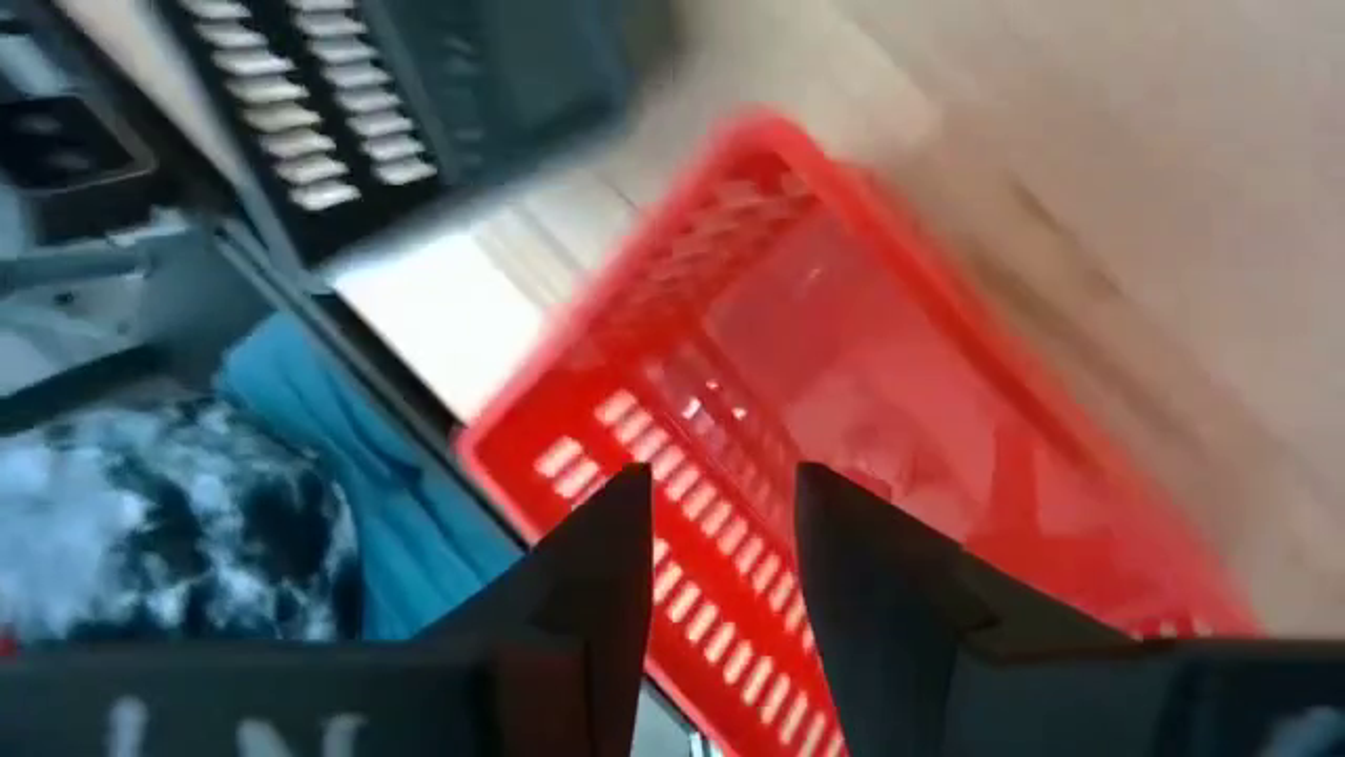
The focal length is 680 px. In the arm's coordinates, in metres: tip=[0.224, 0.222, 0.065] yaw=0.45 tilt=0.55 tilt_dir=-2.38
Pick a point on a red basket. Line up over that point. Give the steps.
Red basket: at (778, 337)
Spot straight below the gripper: (863, 336)
Offset right in the picture ~ -0.020 m
Offset up in the picture ~ -0.005 m
Picture right, in the arm's axes = (cos(yaw), sin(yaw)) = (cos(0.45), sin(0.45)) = (0.900, 0.435)
Picture up, in the arm's axes = (-sin(yaw), cos(yaw)) = (-0.435, 0.900)
Move = offset right * picture right + offset up * picture up = -0.020 * (0.900, 0.435) + (-0.005) * (-0.435, 0.900) = (-0.016, -0.013) m
New position = tip + move = (0.224, 0.222) + (-0.016, -0.013) = (0.208, 0.209) m
Distance to move = sqrt((-0.016)**2 + (-0.013)**2) = 0.021 m
Lined up before the move (within 0.02 m)? 0.021 >= 0.02, so no
